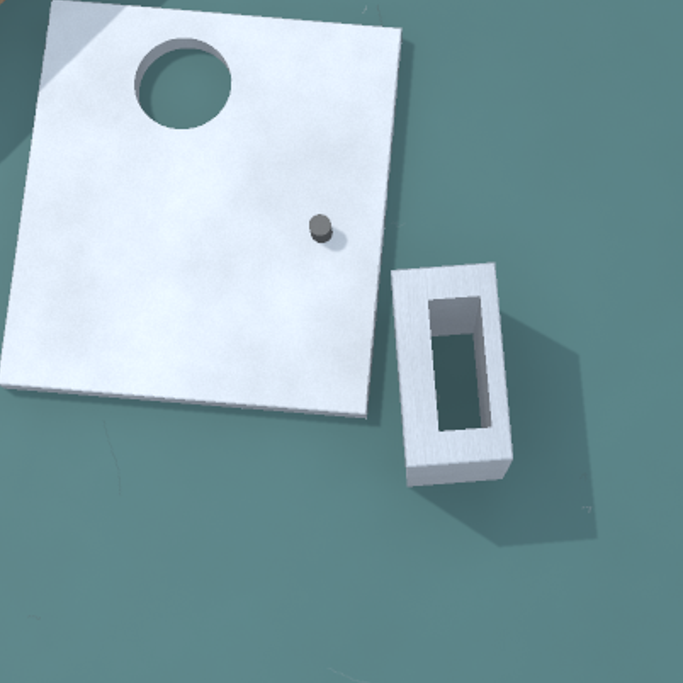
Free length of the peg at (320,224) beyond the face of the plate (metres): 0.010
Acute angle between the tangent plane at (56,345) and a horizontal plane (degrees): 0
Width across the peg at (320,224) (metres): 0.008
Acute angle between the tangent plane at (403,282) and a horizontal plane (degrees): 0
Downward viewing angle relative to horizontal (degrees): 78
